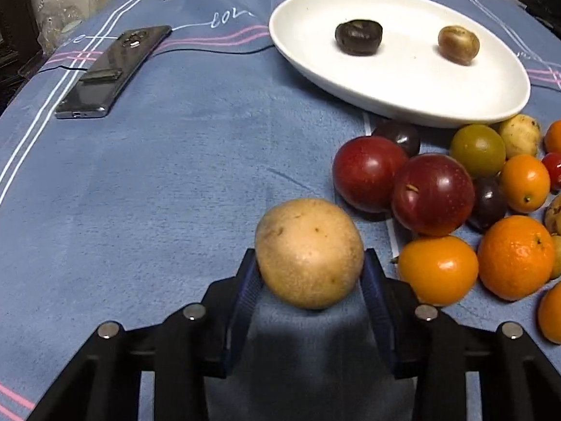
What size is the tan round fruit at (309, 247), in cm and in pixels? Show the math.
Real size ~ 4.3 cm
Edges: (309, 198), (309, 309)
Apparent size = 309 - 198 = 111 px
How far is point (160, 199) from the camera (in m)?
0.16
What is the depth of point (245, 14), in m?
0.29
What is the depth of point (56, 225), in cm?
14.3
